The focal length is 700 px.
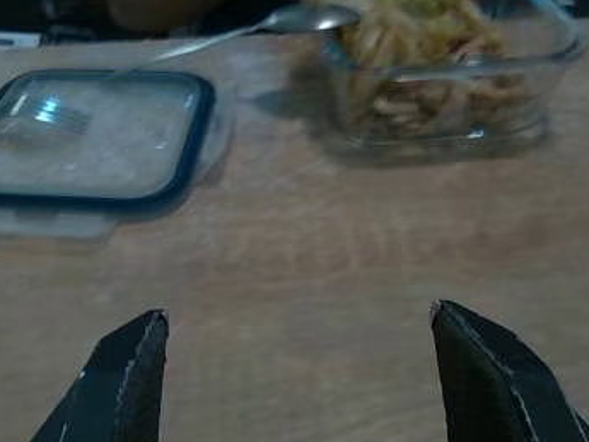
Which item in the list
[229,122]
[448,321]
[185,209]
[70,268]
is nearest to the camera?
[448,321]

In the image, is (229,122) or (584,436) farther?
(229,122)

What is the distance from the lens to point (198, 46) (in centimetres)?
49.5

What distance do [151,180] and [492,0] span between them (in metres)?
0.26

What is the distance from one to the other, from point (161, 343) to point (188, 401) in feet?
0.59

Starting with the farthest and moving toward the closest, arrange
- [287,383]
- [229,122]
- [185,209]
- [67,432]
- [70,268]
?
[229,122] → [185,209] → [70,268] → [287,383] → [67,432]

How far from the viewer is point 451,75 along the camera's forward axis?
14.70 inches

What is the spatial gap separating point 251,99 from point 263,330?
193mm

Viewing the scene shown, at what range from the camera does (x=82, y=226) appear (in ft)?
1.15

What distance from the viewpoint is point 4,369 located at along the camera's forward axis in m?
0.28

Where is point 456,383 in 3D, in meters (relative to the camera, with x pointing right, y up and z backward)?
(0.023, -0.023, -0.099)

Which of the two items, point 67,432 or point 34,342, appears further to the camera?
point 34,342

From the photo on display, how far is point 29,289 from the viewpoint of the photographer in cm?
31.9

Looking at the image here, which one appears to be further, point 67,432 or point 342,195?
point 342,195

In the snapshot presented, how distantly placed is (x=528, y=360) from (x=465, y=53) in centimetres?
37.5

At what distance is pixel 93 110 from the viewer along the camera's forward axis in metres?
0.42

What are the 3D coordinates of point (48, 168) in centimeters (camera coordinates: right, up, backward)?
(-13.9, 3.0, -37.9)

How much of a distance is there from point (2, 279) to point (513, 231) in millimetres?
255

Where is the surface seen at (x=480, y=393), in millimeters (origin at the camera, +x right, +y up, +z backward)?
(24, -22, -90)

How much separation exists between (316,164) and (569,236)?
138mm

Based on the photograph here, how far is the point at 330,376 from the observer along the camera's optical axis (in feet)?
0.94

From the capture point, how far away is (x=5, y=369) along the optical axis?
28.4 centimetres

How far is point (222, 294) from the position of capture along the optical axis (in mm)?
319
